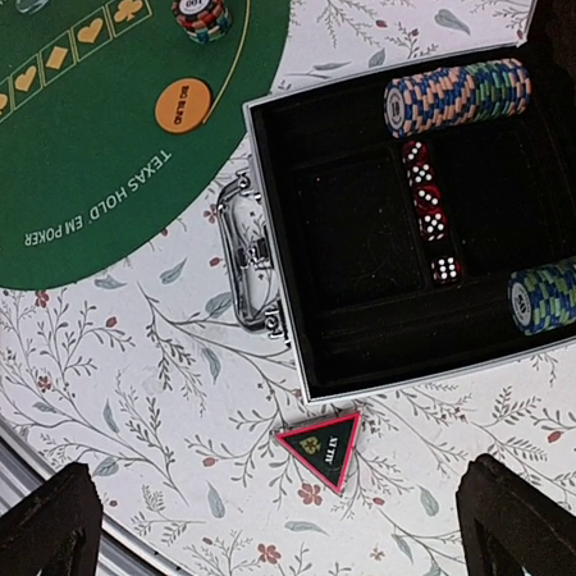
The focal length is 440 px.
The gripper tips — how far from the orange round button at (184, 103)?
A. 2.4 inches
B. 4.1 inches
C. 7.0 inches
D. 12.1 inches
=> D
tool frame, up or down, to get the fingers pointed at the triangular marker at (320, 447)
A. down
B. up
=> A
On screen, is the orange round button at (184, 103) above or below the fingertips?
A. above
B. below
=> A
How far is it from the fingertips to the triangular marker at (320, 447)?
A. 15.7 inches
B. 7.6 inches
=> B
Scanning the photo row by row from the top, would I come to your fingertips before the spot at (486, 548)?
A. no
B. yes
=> B
